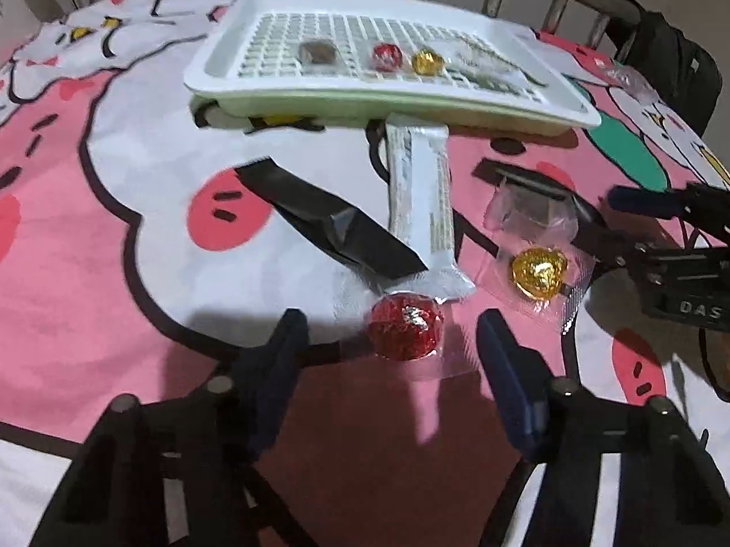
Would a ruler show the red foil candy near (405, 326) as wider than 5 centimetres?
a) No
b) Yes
a

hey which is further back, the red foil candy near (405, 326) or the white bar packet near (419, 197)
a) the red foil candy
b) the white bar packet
b

